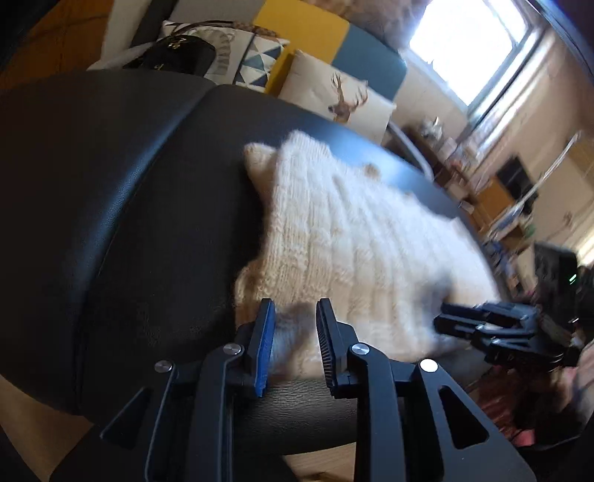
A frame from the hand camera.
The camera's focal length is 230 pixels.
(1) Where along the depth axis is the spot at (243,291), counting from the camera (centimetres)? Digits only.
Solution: 12.9
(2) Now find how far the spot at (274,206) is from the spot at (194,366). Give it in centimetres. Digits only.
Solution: 11.4
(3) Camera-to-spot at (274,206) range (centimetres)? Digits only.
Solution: 15.7
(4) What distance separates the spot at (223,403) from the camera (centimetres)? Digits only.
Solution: 5.3
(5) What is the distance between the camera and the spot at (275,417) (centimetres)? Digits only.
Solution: 10.7
